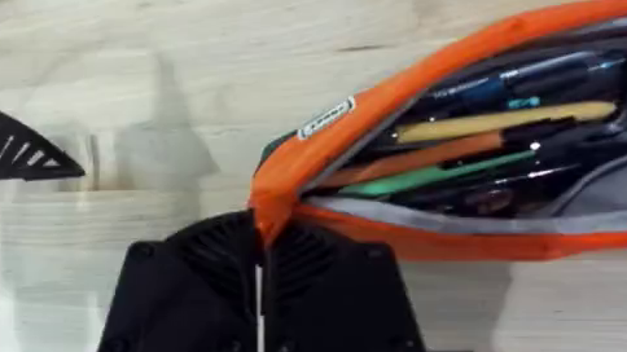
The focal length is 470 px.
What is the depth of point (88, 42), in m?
0.391
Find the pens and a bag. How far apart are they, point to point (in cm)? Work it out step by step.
Pens: at (485, 128), depth ~ 24.6 cm
Bag: at (444, 148), depth ~ 24.5 cm
Difference across the image ~ 2.3 cm
Depth difference = 24.6 - 24.5 = 0.1 cm
Distance = sqrt(difference across the image**2 + depth difference**2) = sqrt(2.3**2 + 0.1**2) = 2.3 cm
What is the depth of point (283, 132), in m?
0.330
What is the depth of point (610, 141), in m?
0.238
